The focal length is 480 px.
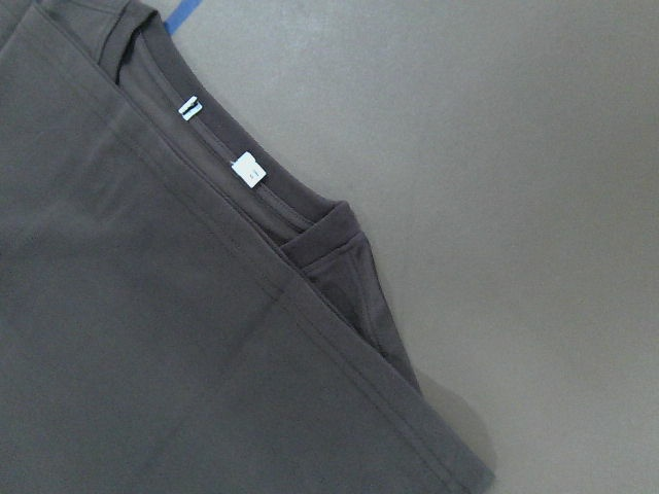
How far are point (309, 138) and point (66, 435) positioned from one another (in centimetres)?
22.7

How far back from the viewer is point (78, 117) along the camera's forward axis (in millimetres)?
294

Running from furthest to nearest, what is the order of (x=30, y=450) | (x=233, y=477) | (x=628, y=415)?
1. (x=30, y=450)
2. (x=233, y=477)
3. (x=628, y=415)

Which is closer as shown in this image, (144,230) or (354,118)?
(354,118)

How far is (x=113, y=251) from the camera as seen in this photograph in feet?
0.93

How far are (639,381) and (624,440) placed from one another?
2.9cm

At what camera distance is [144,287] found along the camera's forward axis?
27.7 centimetres

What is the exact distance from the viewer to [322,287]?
0.837 ft

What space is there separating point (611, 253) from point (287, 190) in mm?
165

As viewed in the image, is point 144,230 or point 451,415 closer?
point 451,415

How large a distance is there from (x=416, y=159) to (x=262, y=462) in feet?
0.60

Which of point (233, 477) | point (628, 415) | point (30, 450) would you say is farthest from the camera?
point (30, 450)

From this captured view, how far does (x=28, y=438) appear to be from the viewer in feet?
0.94

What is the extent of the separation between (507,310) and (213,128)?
0.614 feet

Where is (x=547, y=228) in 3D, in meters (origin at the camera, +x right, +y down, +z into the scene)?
(0.107, -0.008, 0.236)

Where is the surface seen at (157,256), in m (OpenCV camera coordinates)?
(-0.101, 0.007, 0.276)

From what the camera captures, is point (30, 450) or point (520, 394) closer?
point (520, 394)

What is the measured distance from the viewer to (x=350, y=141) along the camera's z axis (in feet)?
0.85

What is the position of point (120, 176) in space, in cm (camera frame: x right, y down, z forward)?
(-12.5, -4.1, 28.4)

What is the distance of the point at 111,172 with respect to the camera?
285 millimetres

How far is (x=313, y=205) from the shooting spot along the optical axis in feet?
0.84

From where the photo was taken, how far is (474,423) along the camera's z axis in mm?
237

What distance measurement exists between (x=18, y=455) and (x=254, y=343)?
0.553 ft
